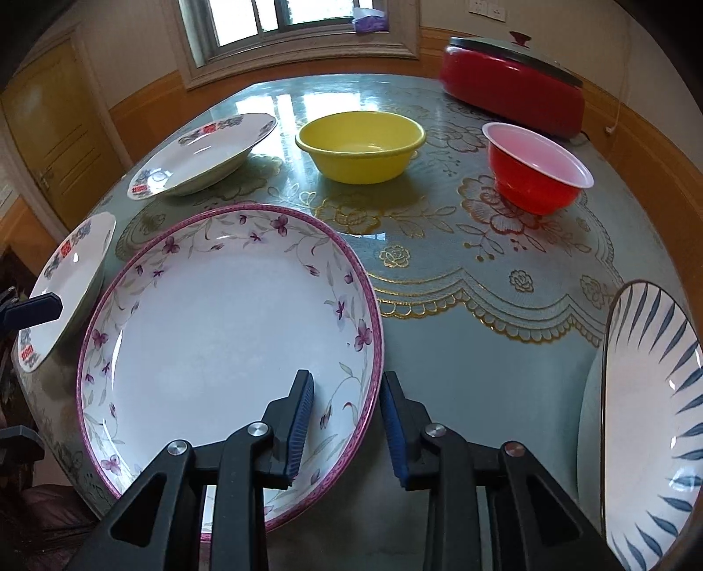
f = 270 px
* **distance from camera to the spot at (196,259):** 18.1 centimetres
* **depth to the spot at (235,267):** 17.4 centimetres
* **the spot at (215,338) to the spot at (235,267) dist:** 5.3 centimetres
* **the spot at (328,401) range from camera:** 12.2 centimetres
* **estimated 3D distance, the spot at (196,259) to the spot at (407,498):** 20.8 centimetres
